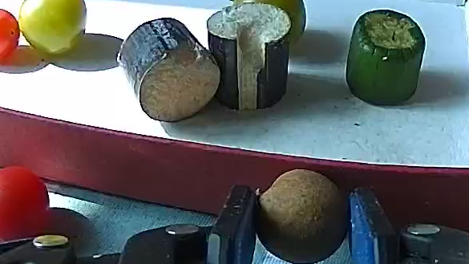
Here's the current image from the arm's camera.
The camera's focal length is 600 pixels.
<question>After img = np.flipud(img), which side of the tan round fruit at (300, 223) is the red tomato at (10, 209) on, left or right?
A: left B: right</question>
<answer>A: left</answer>
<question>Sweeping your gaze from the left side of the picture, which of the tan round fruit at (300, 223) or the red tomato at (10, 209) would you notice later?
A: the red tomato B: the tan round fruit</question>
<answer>B: the tan round fruit</answer>
